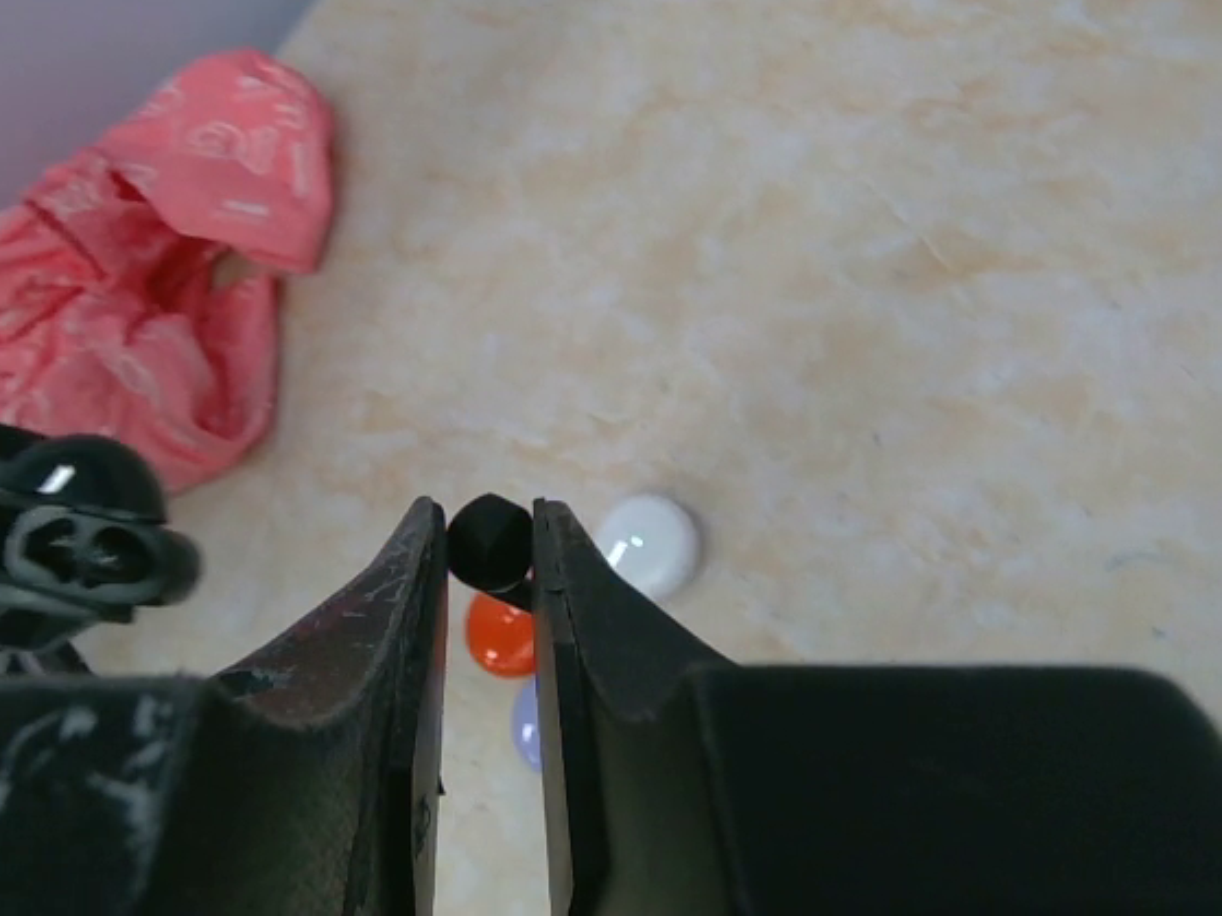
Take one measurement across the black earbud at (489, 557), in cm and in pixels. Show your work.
Real size ≈ 1.8 cm
Endpoints: (489, 495), (489, 595)
Size in pixels = 595 − 495 = 100 px
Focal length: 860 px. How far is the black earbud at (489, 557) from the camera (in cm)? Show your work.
Depth = focal length × real size ÷ size in pixels = 860 × 1.8 ÷ 100 = 15.5 cm
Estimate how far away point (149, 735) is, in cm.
3.2
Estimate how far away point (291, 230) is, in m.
0.569
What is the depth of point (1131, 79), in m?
0.390
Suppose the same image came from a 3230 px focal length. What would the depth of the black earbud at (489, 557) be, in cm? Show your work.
Depth = focal length × real size ÷ size in pixels = 3230 × 1.8 ÷ 100 = 58.1 cm
